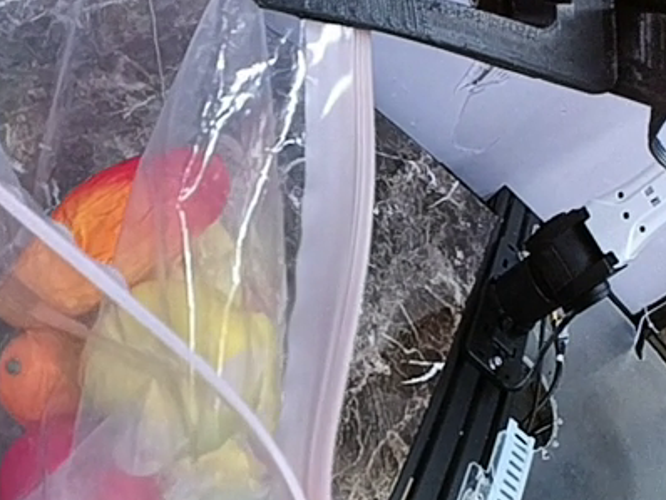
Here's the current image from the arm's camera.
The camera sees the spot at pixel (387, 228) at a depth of 56.9 cm.
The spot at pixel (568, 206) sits 74.7 cm from the camera.
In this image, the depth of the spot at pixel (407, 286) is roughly 53.9 cm.
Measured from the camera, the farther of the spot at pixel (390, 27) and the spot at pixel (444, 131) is the spot at pixel (444, 131).
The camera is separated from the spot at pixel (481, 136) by 73.5 cm.
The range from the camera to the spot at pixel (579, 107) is 66.2 cm.
